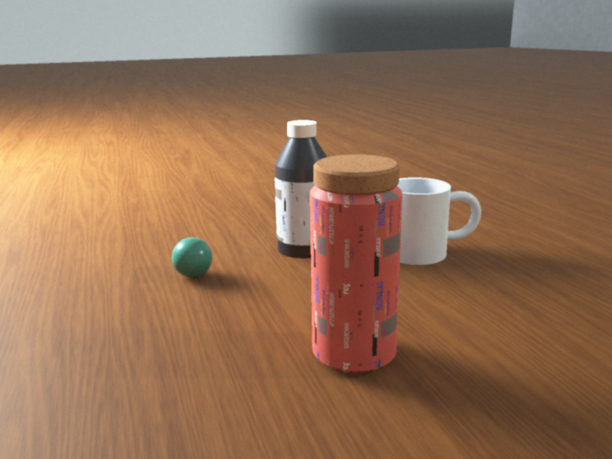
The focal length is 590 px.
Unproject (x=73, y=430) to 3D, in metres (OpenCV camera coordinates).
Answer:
(-0.145, 0.125, 0.366)

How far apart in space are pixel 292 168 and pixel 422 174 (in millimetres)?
420

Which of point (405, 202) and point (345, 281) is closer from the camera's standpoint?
point (345, 281)

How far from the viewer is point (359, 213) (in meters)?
0.374

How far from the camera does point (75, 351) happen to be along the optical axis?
45.6 cm

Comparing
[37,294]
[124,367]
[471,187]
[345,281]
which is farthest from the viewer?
[471,187]

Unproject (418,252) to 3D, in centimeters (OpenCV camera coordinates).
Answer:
(11.6, 2.4, 60.2)

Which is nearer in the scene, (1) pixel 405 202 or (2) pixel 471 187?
(1) pixel 405 202

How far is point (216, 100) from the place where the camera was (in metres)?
1.976

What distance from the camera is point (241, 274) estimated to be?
1.941 feet

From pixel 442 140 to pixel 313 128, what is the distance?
2.306 feet

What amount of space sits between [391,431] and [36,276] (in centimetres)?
40.9

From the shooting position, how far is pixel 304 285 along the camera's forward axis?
563 mm

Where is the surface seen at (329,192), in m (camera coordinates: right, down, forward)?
(0.015, -0.024, 0.382)

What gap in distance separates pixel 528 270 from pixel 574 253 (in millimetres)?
78

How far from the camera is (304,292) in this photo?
1.800ft

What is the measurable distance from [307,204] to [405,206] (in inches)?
3.98

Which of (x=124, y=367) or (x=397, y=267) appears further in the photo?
(x=124, y=367)

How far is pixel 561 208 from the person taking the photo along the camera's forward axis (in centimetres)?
77.9

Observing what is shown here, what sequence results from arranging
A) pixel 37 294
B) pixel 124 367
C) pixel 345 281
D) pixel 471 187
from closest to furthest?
1. pixel 345 281
2. pixel 124 367
3. pixel 37 294
4. pixel 471 187

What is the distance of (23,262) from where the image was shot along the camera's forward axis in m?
0.633

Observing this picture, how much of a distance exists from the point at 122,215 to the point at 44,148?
22.06 inches

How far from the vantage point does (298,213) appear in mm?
612
